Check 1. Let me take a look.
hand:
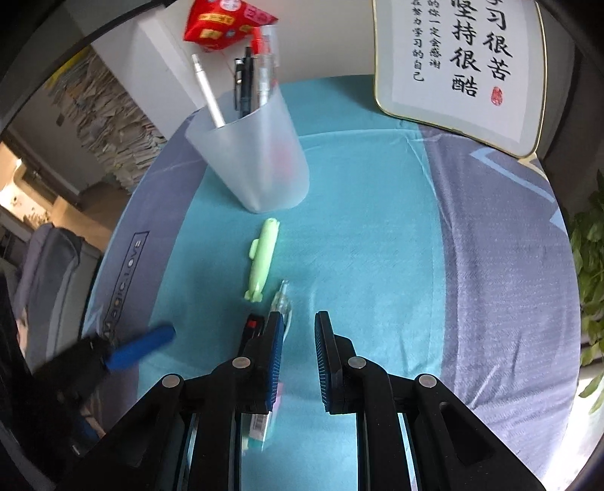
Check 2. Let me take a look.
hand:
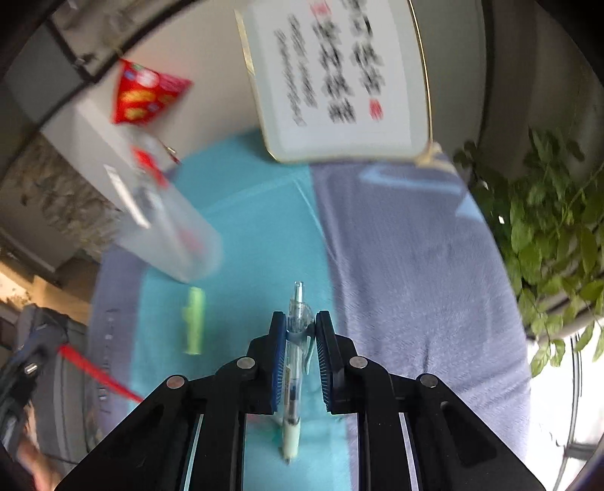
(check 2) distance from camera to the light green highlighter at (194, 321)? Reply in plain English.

From where the picture was taken, the light green highlighter at (194, 321) is about 20.1 cm away.

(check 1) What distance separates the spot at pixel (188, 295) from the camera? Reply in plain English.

The spot at pixel (188, 295) appears at a camera distance of 19.1 cm.

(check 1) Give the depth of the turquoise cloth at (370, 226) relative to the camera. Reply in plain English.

The distance from the camera to the turquoise cloth at (370, 226) is 16.8 cm.

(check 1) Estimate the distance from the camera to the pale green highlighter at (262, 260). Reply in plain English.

The distance between the camera and the pale green highlighter at (262, 260) comes out to 17.0 cm.

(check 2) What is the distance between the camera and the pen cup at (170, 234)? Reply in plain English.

The camera depth at the pen cup at (170, 234) is 17.6 cm.

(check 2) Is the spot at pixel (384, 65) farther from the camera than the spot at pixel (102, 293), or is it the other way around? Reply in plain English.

Out of the spot at pixel (384, 65) and the spot at pixel (102, 293), the one further from the camera is the spot at pixel (102, 293).

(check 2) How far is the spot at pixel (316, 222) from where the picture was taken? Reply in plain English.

The spot at pixel (316, 222) sits 22.0 cm from the camera.

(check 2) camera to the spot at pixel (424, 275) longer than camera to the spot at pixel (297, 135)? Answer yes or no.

No

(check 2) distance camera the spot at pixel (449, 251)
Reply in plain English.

Along the camera's viewing axis, the spot at pixel (449, 251) is 16.5 cm out.

